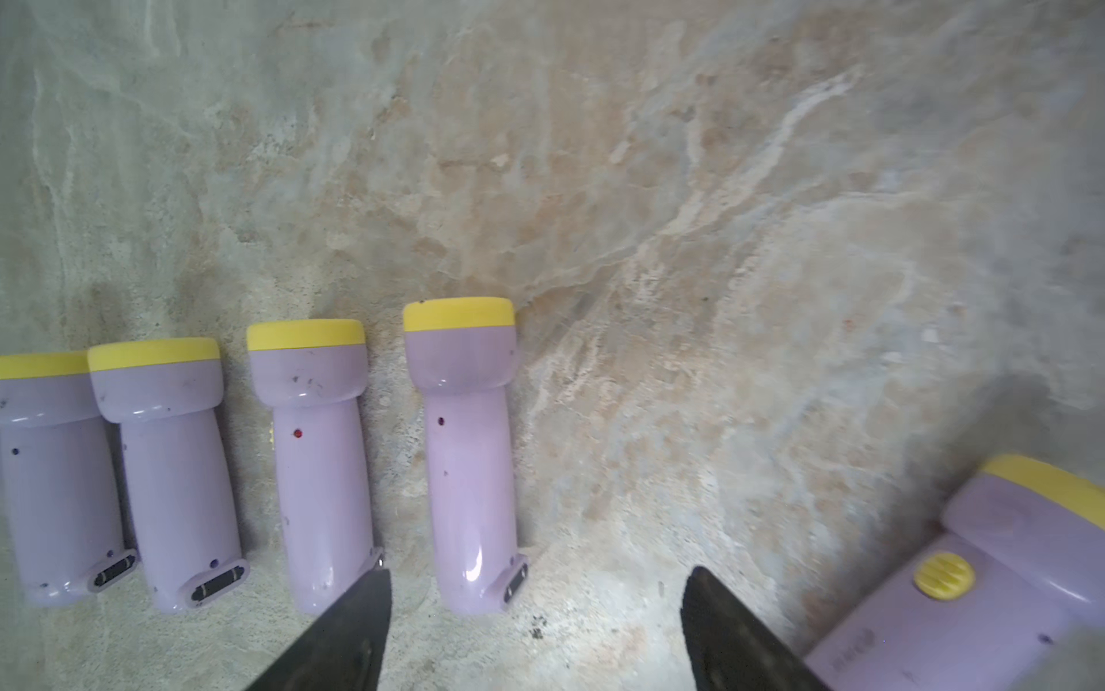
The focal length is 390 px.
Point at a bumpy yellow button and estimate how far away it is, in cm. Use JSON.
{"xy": [941, 579], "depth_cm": 13.8}
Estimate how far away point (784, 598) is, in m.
0.166
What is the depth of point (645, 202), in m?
0.166
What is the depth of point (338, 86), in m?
0.185
